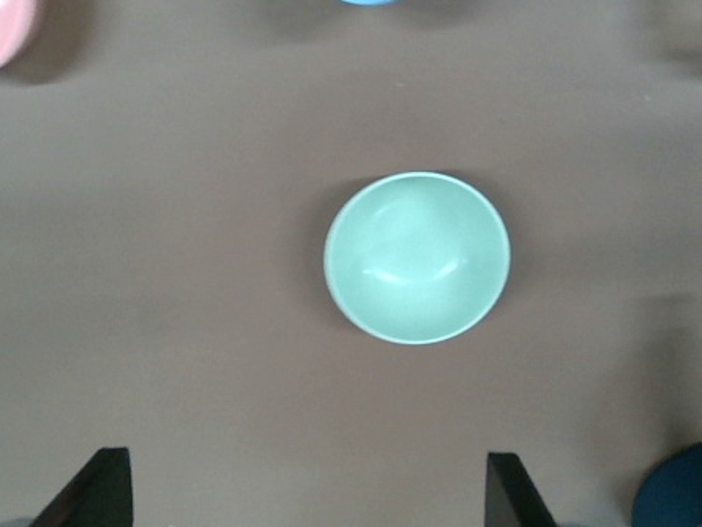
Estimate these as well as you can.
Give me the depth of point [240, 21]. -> 44.9 cm
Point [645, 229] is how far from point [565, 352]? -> 12.6 cm
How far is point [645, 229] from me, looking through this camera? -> 49.9 cm
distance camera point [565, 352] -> 53.9 cm
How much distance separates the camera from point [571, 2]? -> 44.0 cm
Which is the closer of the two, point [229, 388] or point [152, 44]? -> Point [152, 44]
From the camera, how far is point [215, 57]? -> 45.8 cm
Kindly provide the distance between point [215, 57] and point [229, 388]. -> 28.7 cm
